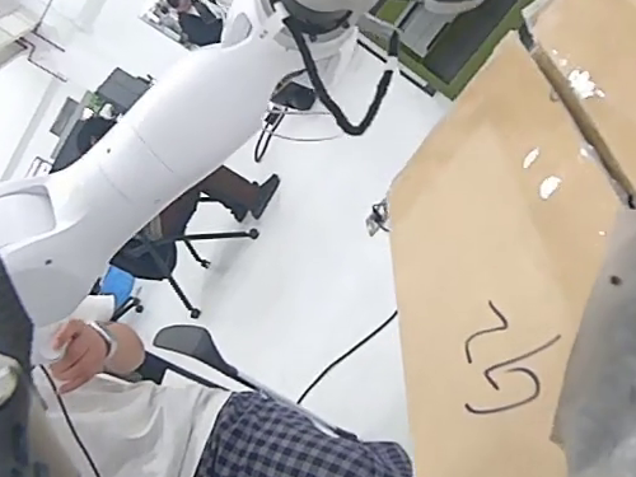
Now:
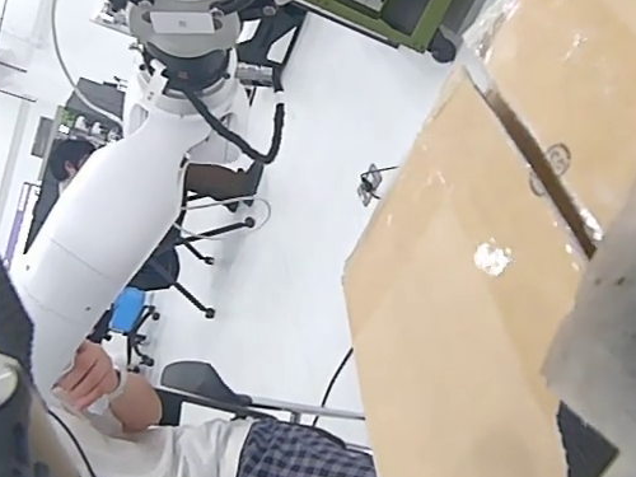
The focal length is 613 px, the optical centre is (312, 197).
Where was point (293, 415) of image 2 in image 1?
[271, 397]
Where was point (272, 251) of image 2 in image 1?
[270, 263]
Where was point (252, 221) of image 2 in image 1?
[256, 233]
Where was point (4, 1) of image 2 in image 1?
out of view
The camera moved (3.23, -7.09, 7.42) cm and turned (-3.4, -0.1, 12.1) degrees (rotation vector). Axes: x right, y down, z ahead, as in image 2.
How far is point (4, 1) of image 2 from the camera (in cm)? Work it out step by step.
Match in image 1: out of view, so can't triangulate
Depth by eye ≈ 587.4 cm
